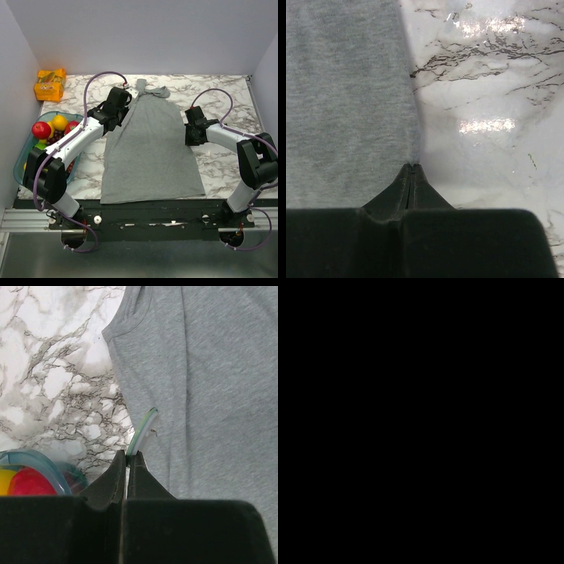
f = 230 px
<question>Depth reading at the clothing seen at (322, 98)?
A. 13 centimeters
B. 25 centimeters
C. 46 centimeters</question>
<answer>A</answer>
<question>Find the depth of pixel (473, 143).
A. 14 centimeters
B. 7 centimeters
C. 31 centimeters
D. 65 centimeters</question>
<answer>A</answer>
<question>depth of pixel (332, 183)
A. 8 centimeters
B. 30 centimeters
C. 4 centimeters
D. 16 centimeters</question>
<answer>D</answer>
<question>the depth at pixel (480, 112)?
A. 14 centimeters
B. 20 centimeters</question>
<answer>A</answer>
<question>What is the distance between the camera and pixel (304, 73)?
A. 8 centimeters
B. 3 centimeters
C. 13 centimeters
D. 5 centimeters</question>
<answer>C</answer>
